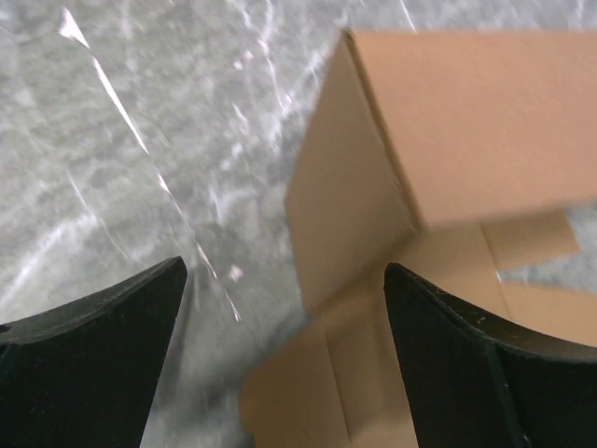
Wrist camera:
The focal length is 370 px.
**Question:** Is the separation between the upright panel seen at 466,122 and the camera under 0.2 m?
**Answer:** yes

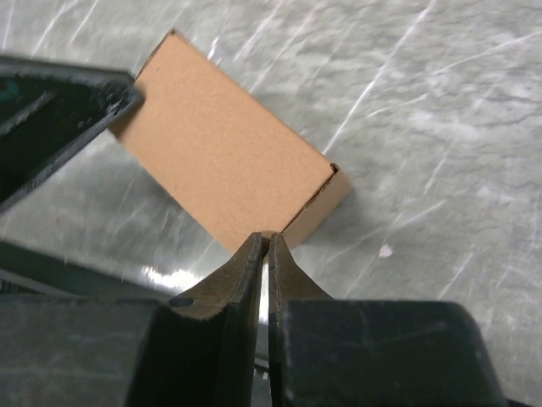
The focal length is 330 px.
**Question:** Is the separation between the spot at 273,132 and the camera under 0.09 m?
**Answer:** no

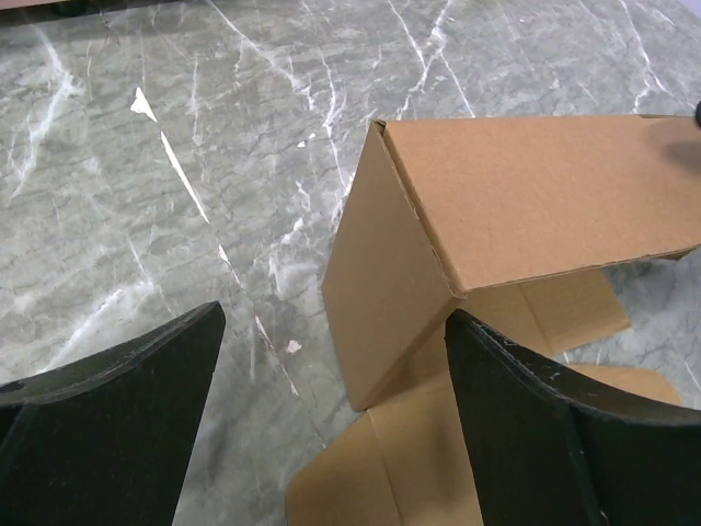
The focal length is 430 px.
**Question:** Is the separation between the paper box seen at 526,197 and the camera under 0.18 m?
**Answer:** yes

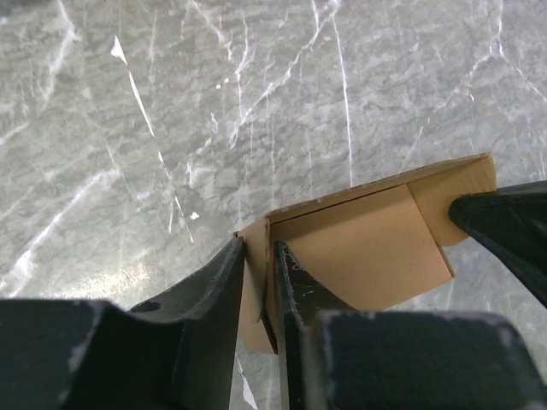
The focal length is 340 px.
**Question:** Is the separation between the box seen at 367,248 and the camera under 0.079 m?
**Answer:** no

